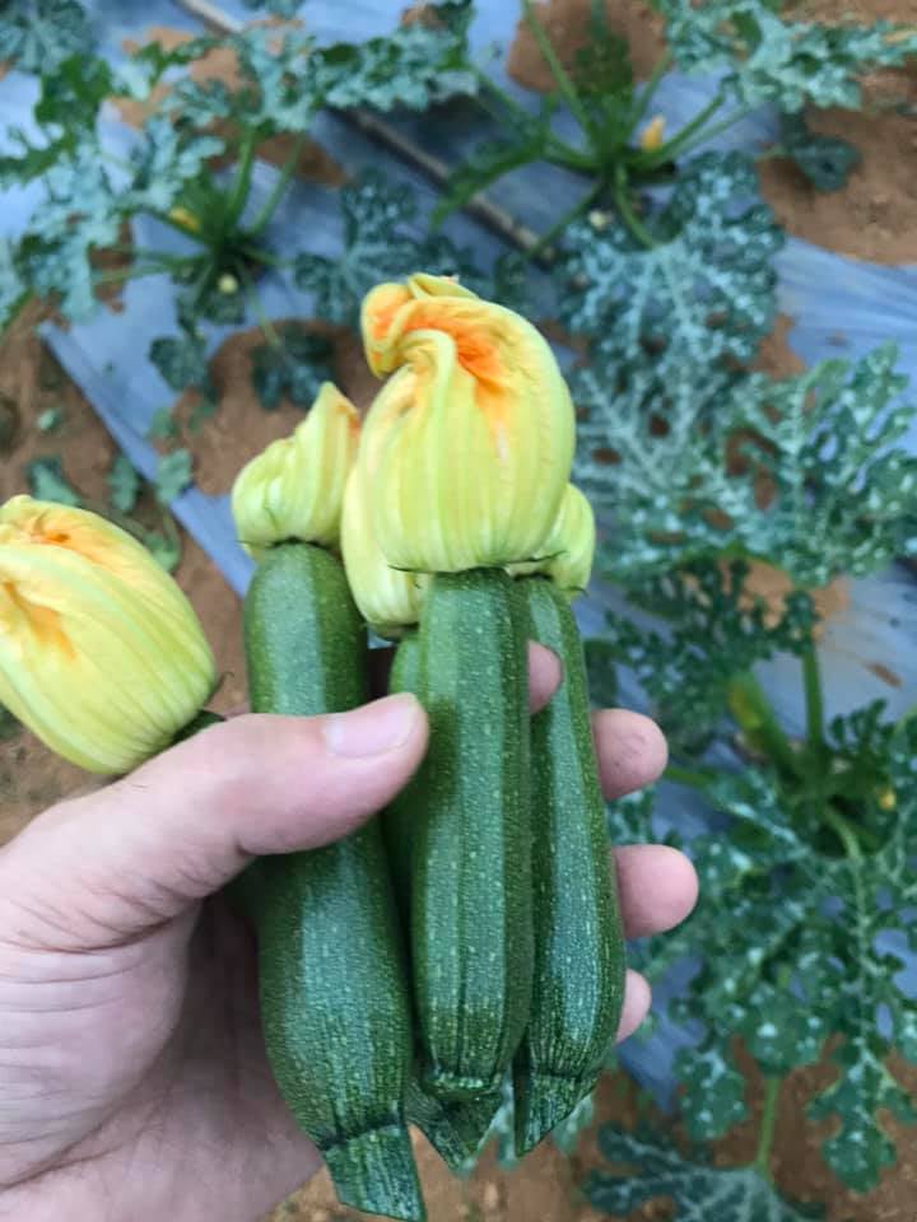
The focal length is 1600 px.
- how far between the plant stem at x=813, y=699 and the squash plant leaf at x=679, y=273
1. 0.64 meters
2. 0.30 meters
3. 0.20 meters
4. 0.44 meters
- 4.
- Depth estimate for the squash plant leaf at x=679, y=273, please.
1. 3.44 meters
2. 1.51 meters
3. 2.28 meters
4. 5.19 meters
- 2.
- I want to know how far the plant stem at x=813, y=699 is from the camera.
1. 0.63 meters
2. 1.35 meters
- 2.
- I need to know: is pixel x=818, y=264 nearer the camera than pixel x=24, y=1029 is?
1. Yes
2. No
- 2.
